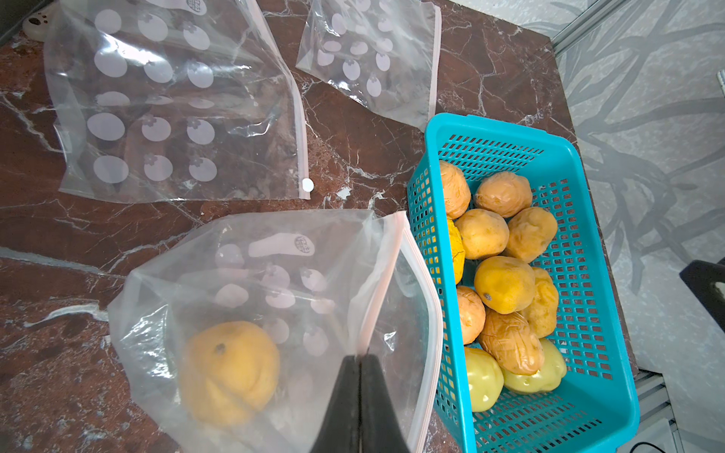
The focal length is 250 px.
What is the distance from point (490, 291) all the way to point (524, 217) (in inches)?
4.89

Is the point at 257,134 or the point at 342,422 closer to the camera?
the point at 342,422

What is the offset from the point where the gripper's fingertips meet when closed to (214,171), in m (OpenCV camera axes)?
(-0.159, -0.105, 0.180)

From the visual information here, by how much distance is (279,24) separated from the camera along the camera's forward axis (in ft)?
1.133

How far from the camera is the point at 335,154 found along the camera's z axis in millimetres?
338

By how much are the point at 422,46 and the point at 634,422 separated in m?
0.558

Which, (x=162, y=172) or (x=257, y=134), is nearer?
(x=162, y=172)

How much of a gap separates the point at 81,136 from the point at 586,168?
2.901 ft

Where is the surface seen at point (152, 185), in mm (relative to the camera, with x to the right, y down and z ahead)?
(-208, -37, 253)

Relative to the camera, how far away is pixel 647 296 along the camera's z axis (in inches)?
20.41

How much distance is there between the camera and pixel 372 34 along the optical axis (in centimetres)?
37.8

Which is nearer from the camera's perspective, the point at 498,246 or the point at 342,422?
the point at 342,422

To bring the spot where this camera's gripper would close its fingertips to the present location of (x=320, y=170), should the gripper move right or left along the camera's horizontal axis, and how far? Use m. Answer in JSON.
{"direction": "left", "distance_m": 0.052}

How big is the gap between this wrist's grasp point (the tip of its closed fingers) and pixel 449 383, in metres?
0.209

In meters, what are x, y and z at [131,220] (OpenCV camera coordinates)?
(-0.221, -0.004, 0.245)

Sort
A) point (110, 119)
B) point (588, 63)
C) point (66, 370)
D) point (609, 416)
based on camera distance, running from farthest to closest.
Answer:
point (588, 63), point (609, 416), point (110, 119), point (66, 370)

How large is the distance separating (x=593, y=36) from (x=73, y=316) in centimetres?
99.7

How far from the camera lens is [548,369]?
12.76 inches

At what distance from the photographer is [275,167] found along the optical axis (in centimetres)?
30.1

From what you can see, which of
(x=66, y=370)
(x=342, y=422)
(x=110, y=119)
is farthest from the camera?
(x=110, y=119)

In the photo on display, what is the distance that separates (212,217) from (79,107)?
14.4 centimetres

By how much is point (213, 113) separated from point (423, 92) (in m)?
0.306

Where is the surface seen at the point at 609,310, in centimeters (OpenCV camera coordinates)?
(31.2, 10.0, 31.7)

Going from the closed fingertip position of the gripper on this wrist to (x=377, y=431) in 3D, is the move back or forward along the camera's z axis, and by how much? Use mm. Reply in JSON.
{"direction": "back", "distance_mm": 34}

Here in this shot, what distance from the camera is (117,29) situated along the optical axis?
0.255 m

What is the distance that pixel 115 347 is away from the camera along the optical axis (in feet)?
0.709

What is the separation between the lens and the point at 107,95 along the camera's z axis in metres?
0.250
